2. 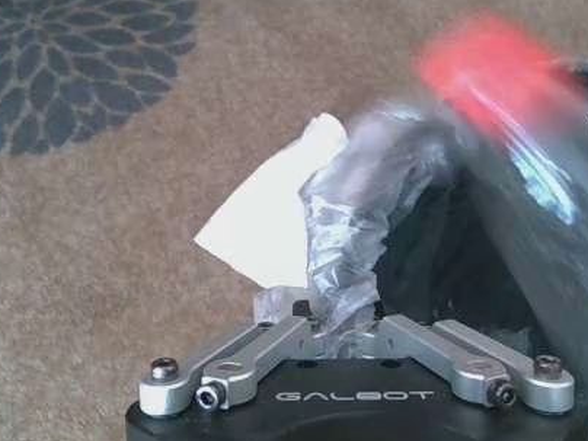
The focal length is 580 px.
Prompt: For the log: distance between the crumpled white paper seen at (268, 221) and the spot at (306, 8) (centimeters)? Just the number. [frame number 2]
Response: 31.8

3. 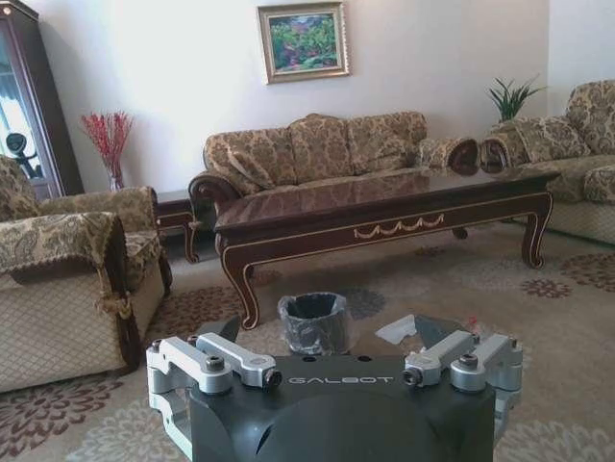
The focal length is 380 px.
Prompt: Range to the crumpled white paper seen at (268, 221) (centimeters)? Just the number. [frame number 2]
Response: 55.4

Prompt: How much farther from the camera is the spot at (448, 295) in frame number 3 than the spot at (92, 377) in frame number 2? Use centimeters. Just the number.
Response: 135.6

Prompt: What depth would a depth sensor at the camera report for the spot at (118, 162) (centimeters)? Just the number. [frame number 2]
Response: 58.4

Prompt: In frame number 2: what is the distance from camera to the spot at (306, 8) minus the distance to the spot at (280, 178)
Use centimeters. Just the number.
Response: 14.6

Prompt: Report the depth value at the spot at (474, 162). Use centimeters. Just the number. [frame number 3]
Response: 309.5

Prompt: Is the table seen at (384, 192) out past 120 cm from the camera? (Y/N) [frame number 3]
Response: Y

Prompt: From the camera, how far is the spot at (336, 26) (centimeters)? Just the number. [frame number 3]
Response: 351.7

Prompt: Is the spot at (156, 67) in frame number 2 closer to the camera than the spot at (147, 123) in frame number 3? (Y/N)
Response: Y

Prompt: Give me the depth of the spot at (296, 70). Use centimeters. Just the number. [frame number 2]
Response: 66.4

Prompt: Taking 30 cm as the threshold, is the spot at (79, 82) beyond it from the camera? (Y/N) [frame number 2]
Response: Y

